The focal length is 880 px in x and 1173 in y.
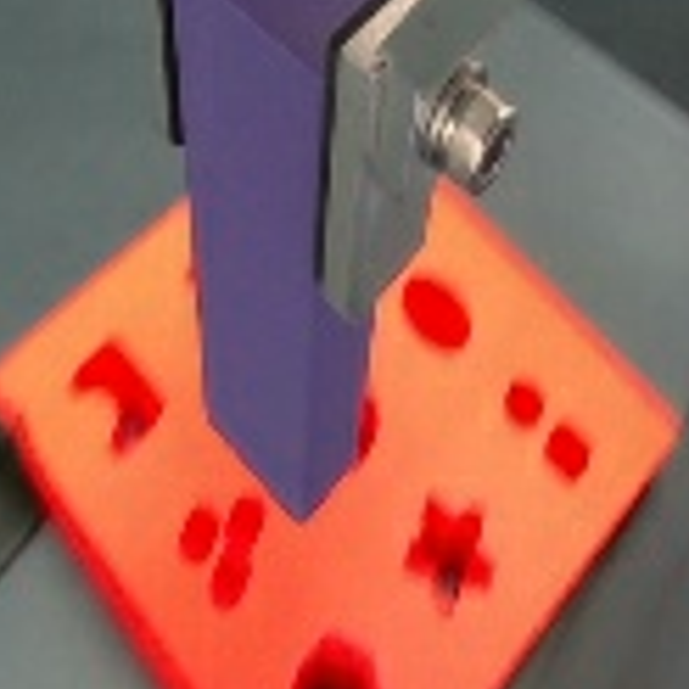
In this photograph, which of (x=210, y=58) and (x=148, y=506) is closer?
(x=210, y=58)

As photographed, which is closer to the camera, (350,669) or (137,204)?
(350,669)

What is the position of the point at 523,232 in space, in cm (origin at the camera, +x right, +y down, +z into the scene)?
(10.4, -4.9, 52.8)

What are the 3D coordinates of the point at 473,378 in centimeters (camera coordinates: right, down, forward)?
(5.9, 1.2, 42.1)

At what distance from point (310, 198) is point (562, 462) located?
0.317 metres

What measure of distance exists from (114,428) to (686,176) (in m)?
0.371

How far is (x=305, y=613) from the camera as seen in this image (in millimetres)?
363

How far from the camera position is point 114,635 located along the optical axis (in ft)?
1.306

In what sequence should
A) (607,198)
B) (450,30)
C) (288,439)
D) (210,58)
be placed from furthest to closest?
(607,198) > (288,439) > (210,58) > (450,30)

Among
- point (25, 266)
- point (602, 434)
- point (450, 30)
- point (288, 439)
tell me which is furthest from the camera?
point (25, 266)

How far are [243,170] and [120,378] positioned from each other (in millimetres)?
294

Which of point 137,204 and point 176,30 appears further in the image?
point 137,204

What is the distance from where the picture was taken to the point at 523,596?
0.378 meters

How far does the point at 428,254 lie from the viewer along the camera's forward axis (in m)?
0.448

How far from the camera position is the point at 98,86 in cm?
54.2

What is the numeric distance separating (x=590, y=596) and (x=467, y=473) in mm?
77

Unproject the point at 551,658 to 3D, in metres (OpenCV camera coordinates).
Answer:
(0.093, 0.107, 0.412)

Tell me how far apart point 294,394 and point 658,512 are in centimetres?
31.8

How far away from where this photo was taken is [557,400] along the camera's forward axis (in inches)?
16.58

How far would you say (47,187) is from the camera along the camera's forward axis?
1.653 ft

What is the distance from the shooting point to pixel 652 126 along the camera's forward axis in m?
0.575

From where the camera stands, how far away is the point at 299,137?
0.125 meters

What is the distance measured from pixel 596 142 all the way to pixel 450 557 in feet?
0.855
